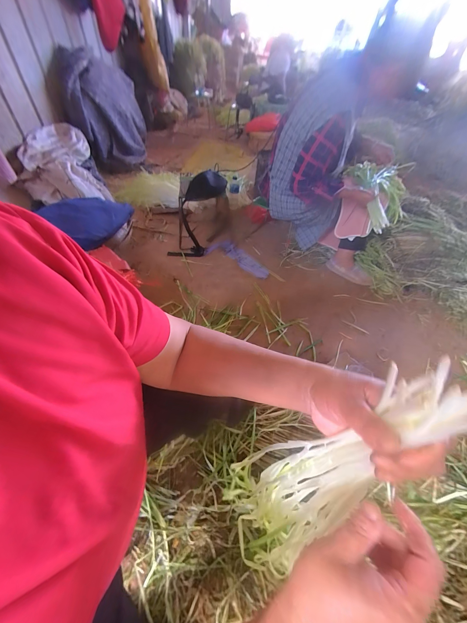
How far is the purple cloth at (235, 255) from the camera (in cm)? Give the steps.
Edges: (208, 246), (268, 273)
Physical size ≈ 35.6 cm
Apparent size = sqrt((268 - 208)^2 + (273 - 246)^2) = 66 px
Focal length ≈ 250 px
Distance from the camera = focal length * physical size / apparent size = 250 * 35.6 / 66 = 134.8 cm
